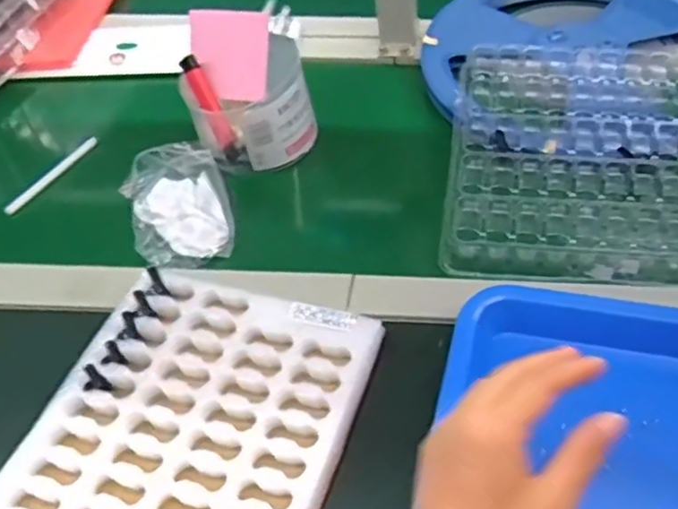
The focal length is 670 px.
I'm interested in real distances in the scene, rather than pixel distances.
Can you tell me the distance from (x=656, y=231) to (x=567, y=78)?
0.192 meters

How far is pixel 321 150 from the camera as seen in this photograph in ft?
2.855

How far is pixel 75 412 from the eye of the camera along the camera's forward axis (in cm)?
46.6

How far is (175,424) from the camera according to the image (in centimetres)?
45.2

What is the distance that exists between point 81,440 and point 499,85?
45.3 centimetres

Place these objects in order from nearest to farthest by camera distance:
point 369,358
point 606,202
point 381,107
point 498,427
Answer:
point 498,427
point 369,358
point 606,202
point 381,107

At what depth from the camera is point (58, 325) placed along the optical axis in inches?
21.76

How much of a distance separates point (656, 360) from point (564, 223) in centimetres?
13.4

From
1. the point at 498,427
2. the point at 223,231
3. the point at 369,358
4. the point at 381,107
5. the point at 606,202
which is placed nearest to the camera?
the point at 498,427

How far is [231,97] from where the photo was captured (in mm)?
607

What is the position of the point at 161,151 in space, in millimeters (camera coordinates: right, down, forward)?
(-149, -88, 618)

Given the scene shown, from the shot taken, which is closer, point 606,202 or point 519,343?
point 519,343

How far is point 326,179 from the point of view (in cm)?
89.7

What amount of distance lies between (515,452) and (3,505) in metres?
0.322

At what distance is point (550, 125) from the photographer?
22.81 inches

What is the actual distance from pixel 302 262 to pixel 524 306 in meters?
0.588

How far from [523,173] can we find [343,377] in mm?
238

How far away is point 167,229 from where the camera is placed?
582 mm

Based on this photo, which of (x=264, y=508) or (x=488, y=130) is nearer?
(x=264, y=508)

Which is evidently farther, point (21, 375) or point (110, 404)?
point (21, 375)

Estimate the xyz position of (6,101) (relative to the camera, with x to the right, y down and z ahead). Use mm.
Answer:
(-341, -159, 781)

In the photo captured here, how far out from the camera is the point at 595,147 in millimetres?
555

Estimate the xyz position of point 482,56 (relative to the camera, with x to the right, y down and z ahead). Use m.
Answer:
(0.140, -0.193, 0.641)
